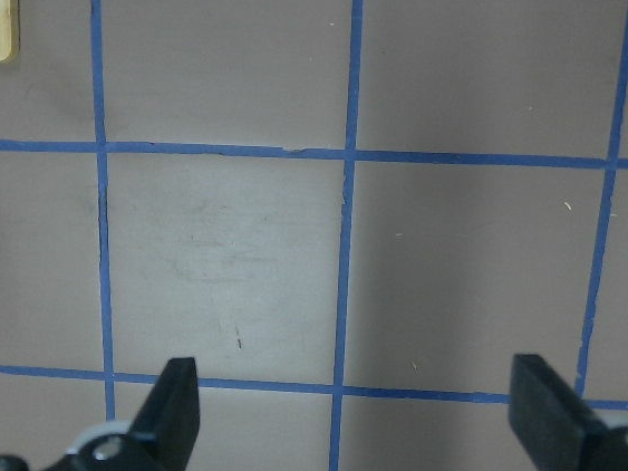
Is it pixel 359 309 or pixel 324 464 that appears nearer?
pixel 359 309

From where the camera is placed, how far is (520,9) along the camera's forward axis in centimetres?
45.4

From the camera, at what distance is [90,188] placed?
50.8 cm

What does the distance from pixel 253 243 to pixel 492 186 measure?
0.231 metres

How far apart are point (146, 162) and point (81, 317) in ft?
0.575

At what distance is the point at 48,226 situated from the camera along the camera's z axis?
0.518 metres

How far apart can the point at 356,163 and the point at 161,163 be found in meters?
0.186

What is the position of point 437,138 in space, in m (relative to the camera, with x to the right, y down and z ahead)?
(0.113, -0.088, 0.479)

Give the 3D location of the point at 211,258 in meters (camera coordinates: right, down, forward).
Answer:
(-0.101, 0.023, 0.514)

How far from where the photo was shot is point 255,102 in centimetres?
48.3

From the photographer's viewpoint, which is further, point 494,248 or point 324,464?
point 324,464

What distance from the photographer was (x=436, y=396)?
0.525m

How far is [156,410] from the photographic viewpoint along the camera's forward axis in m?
0.115

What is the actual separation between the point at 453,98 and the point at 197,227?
26.8cm

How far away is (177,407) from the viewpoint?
12.3 cm

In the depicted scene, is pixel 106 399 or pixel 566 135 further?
pixel 106 399

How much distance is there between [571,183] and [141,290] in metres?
0.425

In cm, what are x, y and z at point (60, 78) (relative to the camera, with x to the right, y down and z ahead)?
(-23.8, -14.7, 49.1)

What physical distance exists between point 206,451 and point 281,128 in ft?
1.132

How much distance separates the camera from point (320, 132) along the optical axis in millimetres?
485

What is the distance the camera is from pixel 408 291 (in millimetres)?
507
